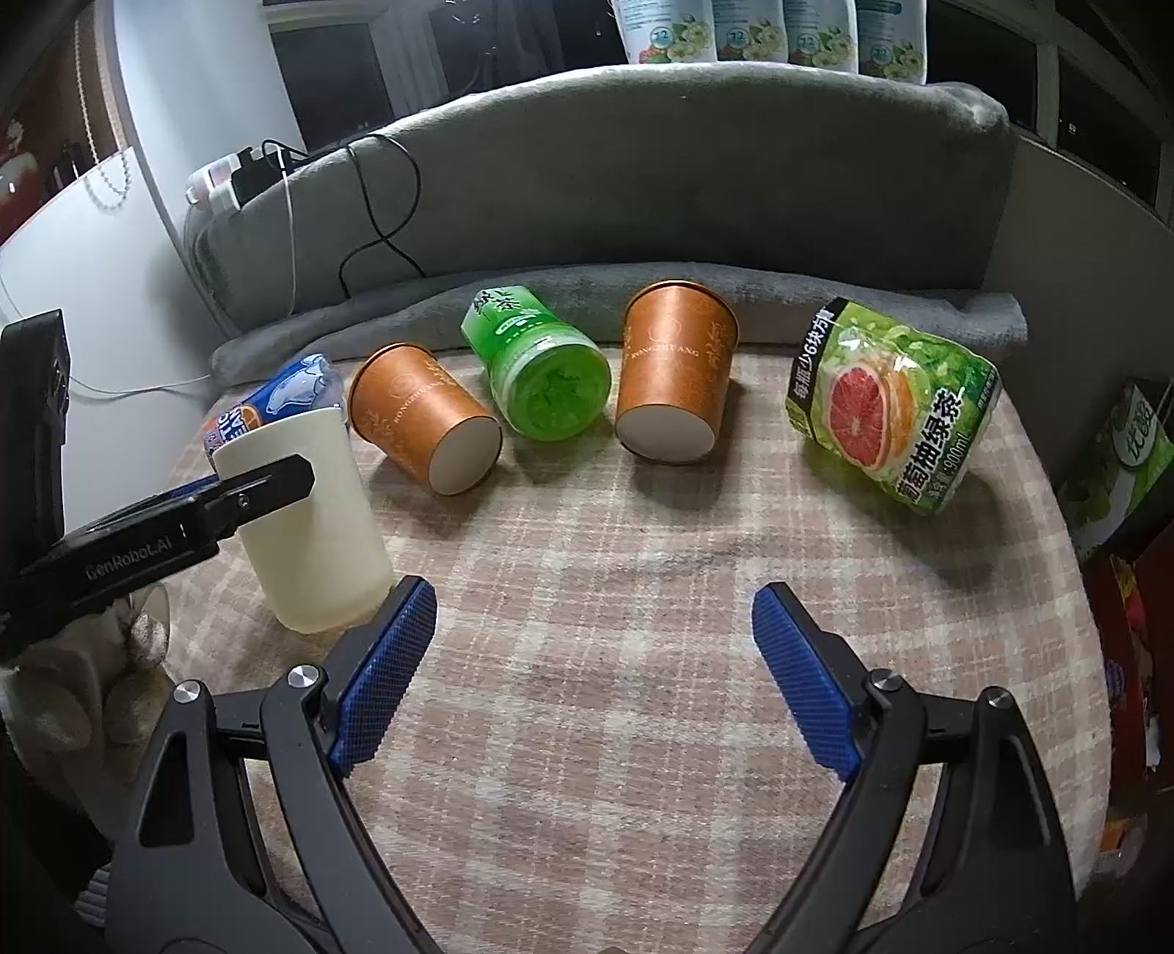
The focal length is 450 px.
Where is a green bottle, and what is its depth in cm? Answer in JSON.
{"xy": [548, 372], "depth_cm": 23.1}
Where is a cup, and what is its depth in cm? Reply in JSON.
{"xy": [320, 561], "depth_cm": 16.6}
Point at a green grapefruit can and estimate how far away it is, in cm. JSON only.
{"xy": [894, 398], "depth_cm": 15.9}
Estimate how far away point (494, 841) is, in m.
0.13
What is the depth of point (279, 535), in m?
0.16
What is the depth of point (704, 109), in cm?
21.7
